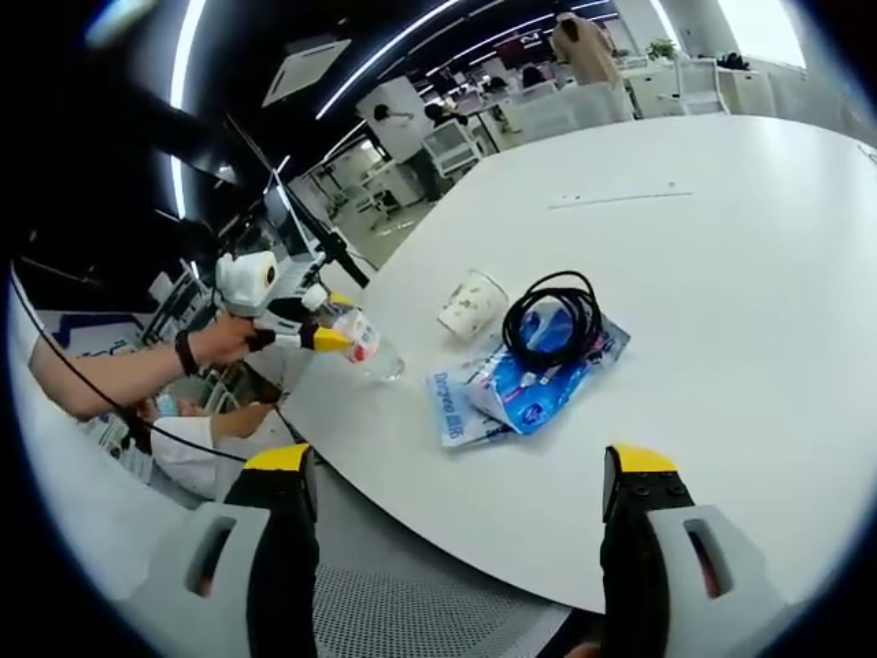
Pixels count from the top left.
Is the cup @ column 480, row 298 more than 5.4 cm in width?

yes

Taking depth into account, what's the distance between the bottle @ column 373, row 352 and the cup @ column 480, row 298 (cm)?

Roughly 15.5 cm.

